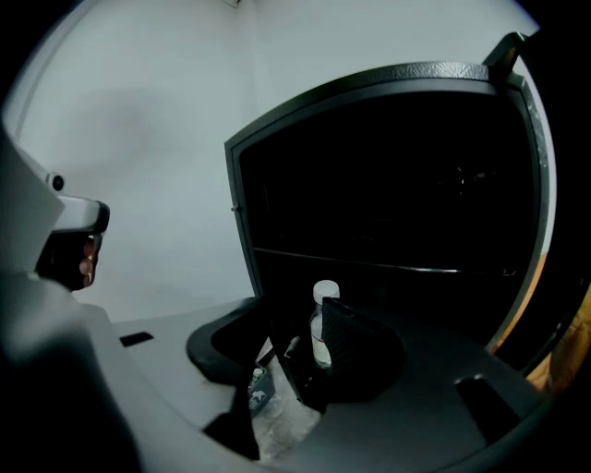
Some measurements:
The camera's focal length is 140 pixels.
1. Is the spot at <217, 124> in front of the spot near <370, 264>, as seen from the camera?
no
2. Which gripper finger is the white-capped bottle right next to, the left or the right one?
The right one
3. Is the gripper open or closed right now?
The gripper is open, with a gap between its fingers.
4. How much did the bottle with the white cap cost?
Can't tell from the photo
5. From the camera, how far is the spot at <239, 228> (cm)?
around 21.6 centimetres
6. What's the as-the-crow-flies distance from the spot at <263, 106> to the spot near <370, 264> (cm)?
around 67.9 centimetres
